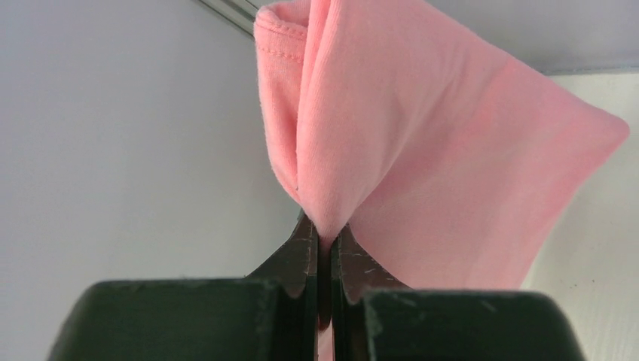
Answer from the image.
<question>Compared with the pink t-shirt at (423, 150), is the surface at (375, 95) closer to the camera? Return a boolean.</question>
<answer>true</answer>
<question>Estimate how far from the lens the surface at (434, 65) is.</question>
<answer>About 13.7cm.</answer>
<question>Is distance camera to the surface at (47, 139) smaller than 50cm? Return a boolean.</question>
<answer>true</answer>
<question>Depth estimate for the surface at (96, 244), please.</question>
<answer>Around 38.3cm.</answer>
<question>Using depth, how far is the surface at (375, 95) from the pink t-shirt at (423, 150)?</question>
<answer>They're about 5.0cm apart.</answer>
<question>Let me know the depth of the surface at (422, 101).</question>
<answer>It's 13.8cm away.</answer>
